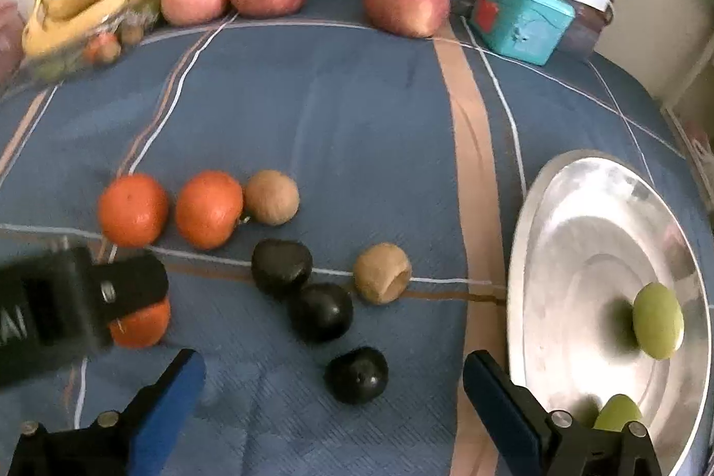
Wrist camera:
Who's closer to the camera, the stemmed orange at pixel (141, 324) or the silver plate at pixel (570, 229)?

The stemmed orange

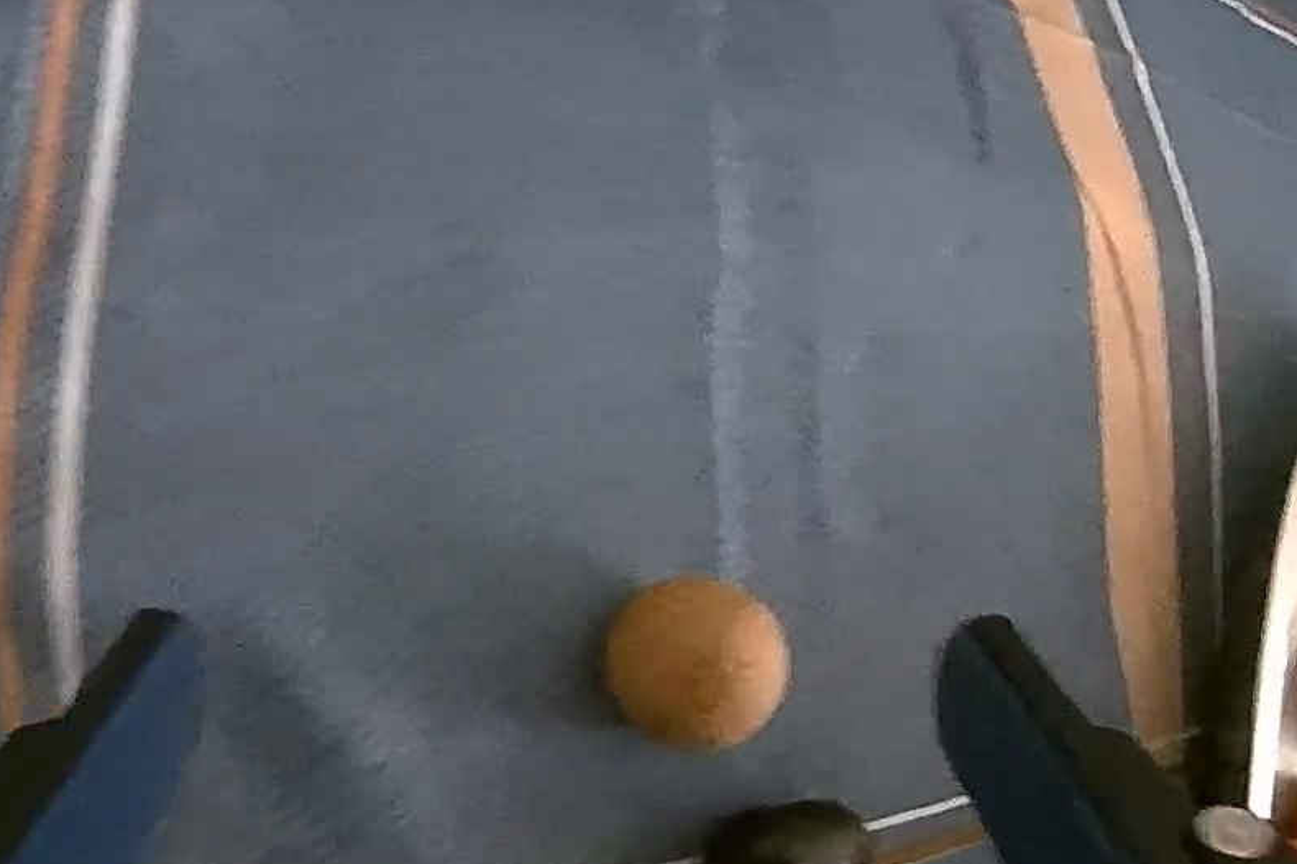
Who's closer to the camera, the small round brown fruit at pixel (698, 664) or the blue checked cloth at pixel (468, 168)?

The small round brown fruit

